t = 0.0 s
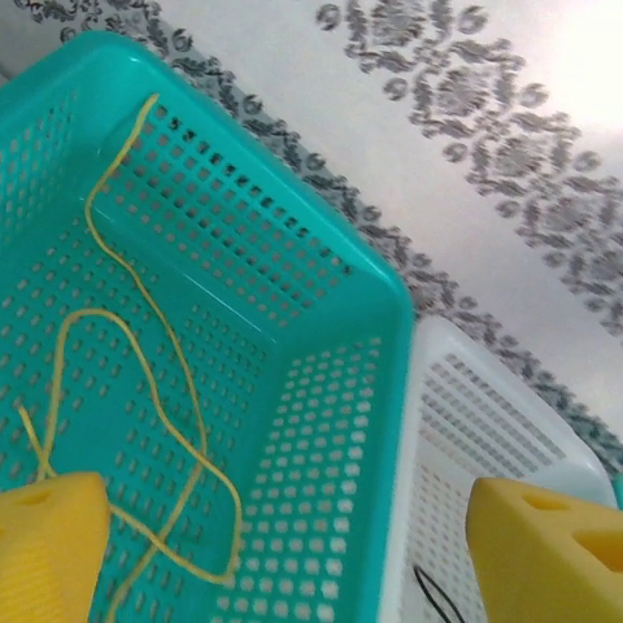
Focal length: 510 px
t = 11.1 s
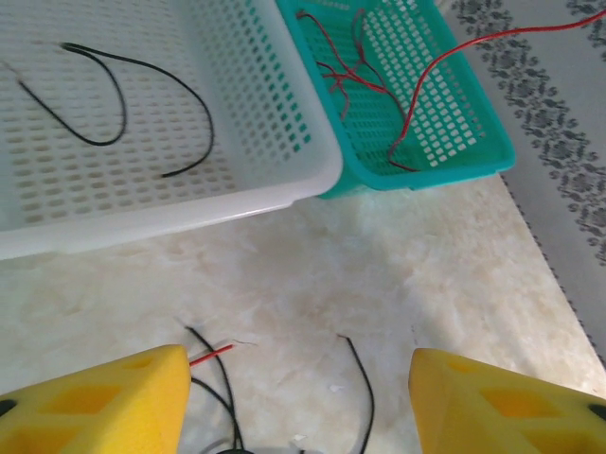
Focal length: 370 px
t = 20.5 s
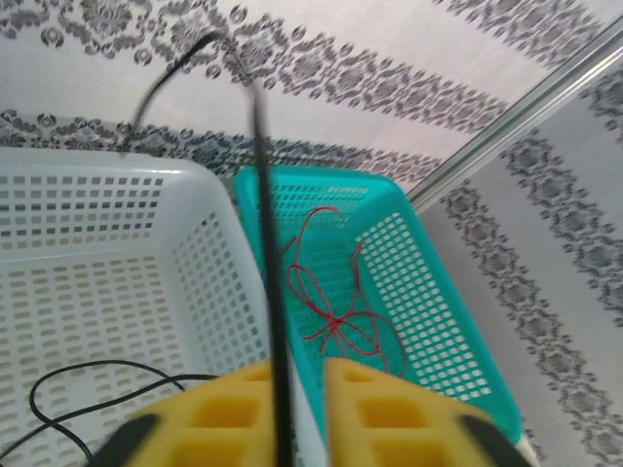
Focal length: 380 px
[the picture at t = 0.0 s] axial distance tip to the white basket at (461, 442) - 29.0 centimeters
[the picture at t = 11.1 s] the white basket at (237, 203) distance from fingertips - 15.7 centimeters
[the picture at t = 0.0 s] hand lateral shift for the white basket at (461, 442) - 15.6 centimeters to the right
